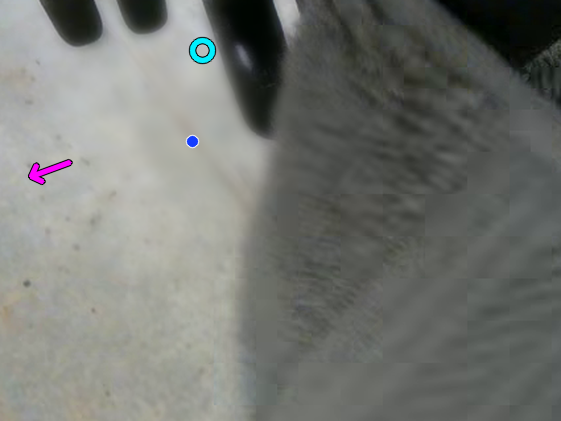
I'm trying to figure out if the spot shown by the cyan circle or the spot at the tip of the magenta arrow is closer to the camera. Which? the spot at the tip of the magenta arrow
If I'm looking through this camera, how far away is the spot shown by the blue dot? approximately 71.9cm
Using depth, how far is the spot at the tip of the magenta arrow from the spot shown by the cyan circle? approximately 30.8cm
